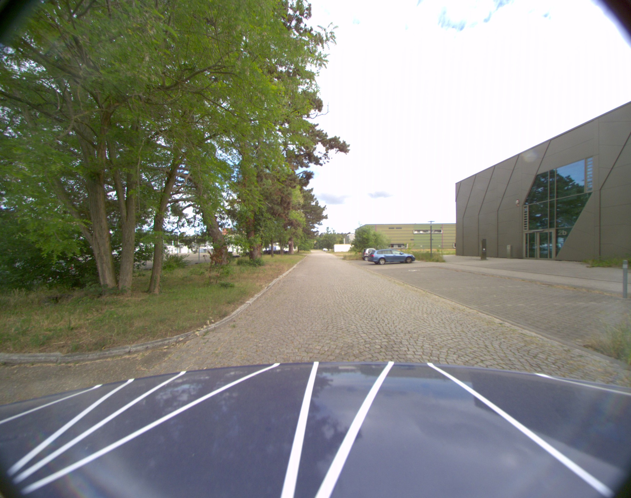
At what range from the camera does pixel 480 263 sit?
18.8 meters

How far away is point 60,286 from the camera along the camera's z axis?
6348mm

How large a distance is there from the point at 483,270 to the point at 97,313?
60.5 feet

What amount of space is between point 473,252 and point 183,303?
3075 centimetres

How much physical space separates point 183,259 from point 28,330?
1409 centimetres

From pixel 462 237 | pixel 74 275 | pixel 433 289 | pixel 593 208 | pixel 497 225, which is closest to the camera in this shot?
pixel 74 275

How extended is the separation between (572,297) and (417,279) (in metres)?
5.73

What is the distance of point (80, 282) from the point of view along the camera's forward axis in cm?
650

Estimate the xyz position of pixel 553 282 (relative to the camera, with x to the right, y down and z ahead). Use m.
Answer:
(10.35, 1.35, 9.69)

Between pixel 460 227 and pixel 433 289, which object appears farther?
pixel 460 227

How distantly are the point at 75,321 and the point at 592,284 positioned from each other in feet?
53.8

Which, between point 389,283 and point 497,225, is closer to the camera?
point 389,283

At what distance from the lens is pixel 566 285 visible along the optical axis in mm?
8989

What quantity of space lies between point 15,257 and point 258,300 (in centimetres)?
622

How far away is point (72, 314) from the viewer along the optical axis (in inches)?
196

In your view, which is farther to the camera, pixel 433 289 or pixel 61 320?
pixel 433 289

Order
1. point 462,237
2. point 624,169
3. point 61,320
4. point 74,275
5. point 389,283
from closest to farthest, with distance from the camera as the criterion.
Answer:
point 61,320
point 74,275
point 389,283
point 624,169
point 462,237

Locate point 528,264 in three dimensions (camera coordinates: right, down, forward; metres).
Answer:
(15.60, 0.98, 16.35)

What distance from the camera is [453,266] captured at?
17522mm

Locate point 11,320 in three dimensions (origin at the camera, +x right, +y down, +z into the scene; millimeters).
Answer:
(-6356, 1429, 4613)

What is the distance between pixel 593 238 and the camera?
601 inches

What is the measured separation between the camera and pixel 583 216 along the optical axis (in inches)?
622

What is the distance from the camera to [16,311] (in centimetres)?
501
